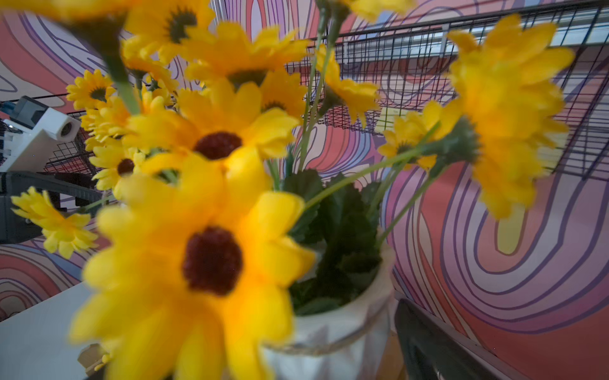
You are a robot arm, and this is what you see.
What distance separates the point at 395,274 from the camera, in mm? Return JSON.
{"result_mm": 508}
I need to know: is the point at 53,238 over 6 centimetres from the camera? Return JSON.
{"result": true}
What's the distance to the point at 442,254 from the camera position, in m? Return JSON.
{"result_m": 0.411}
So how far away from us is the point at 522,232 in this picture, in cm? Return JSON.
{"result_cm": 31.4}
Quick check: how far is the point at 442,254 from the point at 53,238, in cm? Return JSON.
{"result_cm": 52.1}
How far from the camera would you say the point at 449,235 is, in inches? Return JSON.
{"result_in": 15.5}
